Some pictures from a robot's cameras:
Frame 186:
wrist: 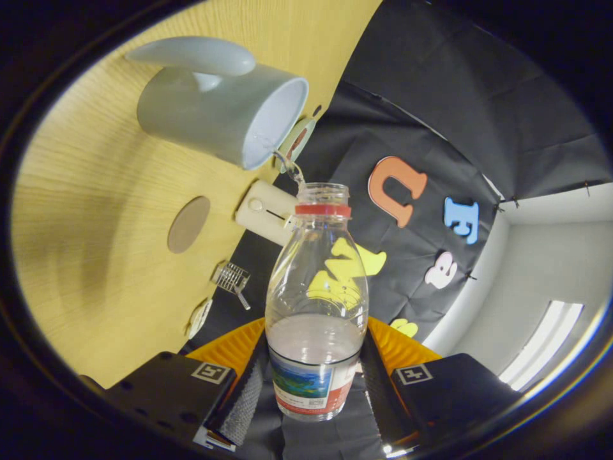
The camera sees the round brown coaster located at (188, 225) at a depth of 0.295 meters.
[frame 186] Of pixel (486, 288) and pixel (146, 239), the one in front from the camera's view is pixel (146, 239).
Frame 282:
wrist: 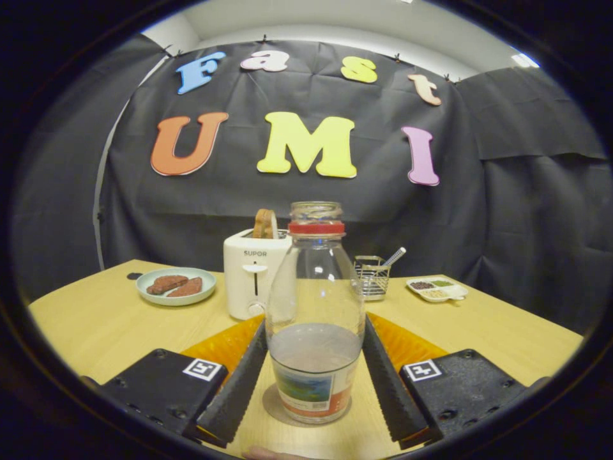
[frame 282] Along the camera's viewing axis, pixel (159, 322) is 0.266 meters out.
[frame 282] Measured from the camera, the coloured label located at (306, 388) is 0.094 meters away.
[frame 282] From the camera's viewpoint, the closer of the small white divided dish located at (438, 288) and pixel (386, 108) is the small white divided dish located at (438, 288).
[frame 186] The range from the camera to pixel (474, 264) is 1.079 meters.
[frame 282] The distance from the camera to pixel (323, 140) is 0.680 meters.
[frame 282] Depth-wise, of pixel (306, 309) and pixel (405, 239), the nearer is pixel (306, 309).
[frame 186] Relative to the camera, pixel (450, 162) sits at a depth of 0.908 meters.
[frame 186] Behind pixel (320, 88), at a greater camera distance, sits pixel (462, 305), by 0.701 meters.
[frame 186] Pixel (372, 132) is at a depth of 0.832 meters.
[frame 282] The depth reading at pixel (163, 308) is 0.314 meters.
